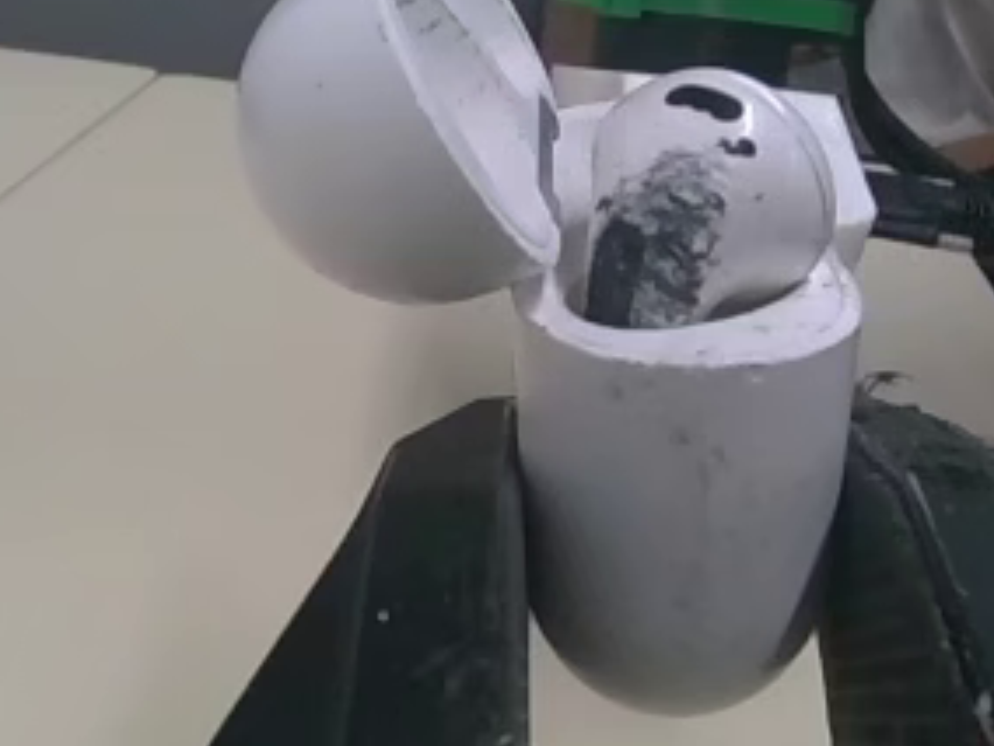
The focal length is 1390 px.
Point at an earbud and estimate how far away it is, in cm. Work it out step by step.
Location: (715, 197)
Endpoints: (596, 199), (831, 199)
Size in the image = 831 - 596 = 235 px
Actual size ≈ 1.4 cm
Depth = focal length · actual size / size in the image = 1390 · 1.4 / 235 = 8.3 cm
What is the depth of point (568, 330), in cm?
7.6
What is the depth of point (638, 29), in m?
0.353
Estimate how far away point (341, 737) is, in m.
0.064
